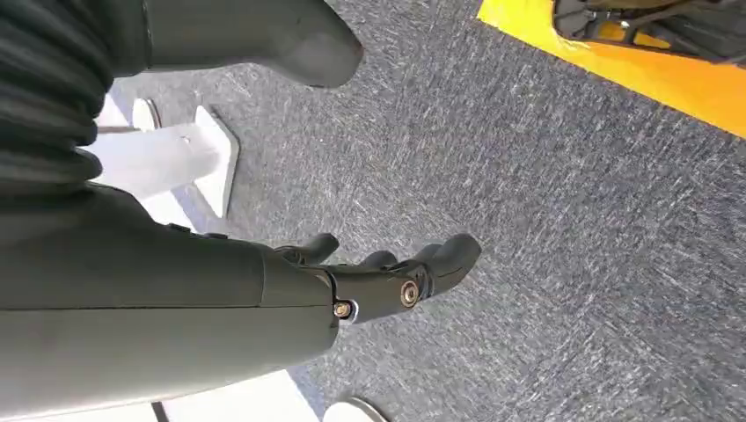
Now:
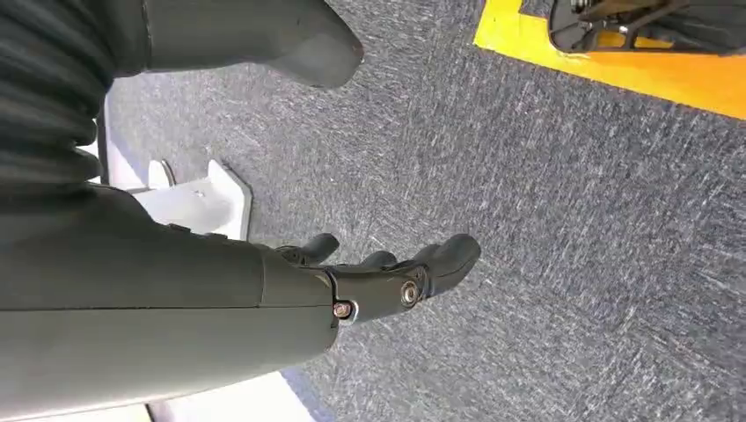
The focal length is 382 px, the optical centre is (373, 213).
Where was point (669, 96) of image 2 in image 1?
[658, 97]
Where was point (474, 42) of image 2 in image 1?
[478, 16]
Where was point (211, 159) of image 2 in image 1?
[199, 105]
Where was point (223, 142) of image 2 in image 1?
[212, 88]
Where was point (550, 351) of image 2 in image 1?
[512, 326]
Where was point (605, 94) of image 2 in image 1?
[598, 87]
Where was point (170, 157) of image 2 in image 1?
[156, 97]
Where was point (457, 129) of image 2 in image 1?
[451, 104]
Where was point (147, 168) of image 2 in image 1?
[132, 105]
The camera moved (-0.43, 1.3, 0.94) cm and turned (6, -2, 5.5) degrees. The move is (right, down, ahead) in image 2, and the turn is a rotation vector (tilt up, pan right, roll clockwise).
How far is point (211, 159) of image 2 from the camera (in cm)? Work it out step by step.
Match in image 1: (199, 105)
Lens distortion: small
With the camera's turn undone = (199, 105) rotated by (-6, 2, -5.5) degrees = (211, 164)
Parallax in y = 164 - 159 = 5 px, too small to triangulate
Depth ≈ 141.4 cm
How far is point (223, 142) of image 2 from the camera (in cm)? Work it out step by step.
Match in image 1: (212, 88)
Lens distortion: small
With the camera's turn undone = (212, 88) rotated by (-6, 2, -5.5) degrees = (223, 147)
Parallax in y = 147 - 142 = 5 px, too small to triangulate
Depth ≈ 133.1 cm
